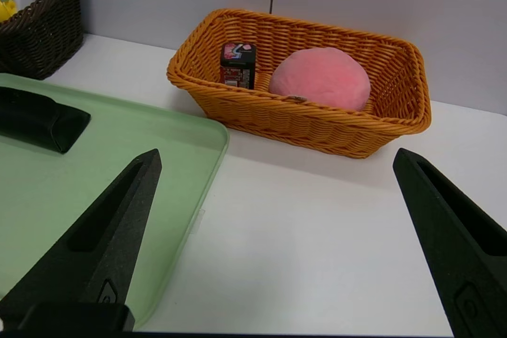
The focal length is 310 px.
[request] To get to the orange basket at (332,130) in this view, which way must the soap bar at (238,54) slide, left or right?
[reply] Right
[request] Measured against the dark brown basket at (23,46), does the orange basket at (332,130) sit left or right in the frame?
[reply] Right
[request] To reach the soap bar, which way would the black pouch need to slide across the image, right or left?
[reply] Right
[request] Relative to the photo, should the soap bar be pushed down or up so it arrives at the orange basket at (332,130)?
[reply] Down
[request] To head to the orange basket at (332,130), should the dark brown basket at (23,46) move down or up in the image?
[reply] Down
